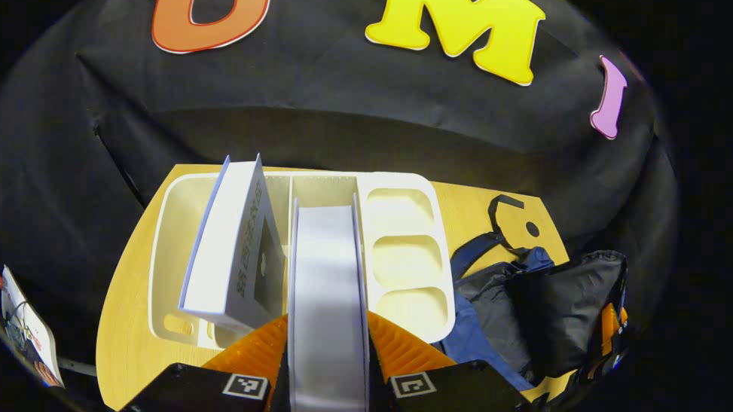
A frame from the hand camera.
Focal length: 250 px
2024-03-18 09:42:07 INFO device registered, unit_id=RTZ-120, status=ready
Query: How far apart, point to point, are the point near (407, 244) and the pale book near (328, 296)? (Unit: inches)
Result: 7.0 inches
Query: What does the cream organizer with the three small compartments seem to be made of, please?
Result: It seems to be made of plastic.
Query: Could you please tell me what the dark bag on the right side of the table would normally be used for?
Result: It is normally used for carrying and storing belongings.
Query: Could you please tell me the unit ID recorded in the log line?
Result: The unit ID is RTZ-120.
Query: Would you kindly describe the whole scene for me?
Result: A gripper with orange fingers is at a pale, book-like item in a cream organizer on a wooden-looking table, and another similar item leans in the organizer to the left. A dark bag with straps lies to the right. Behind the table is a black covering with large colourful letters on it.
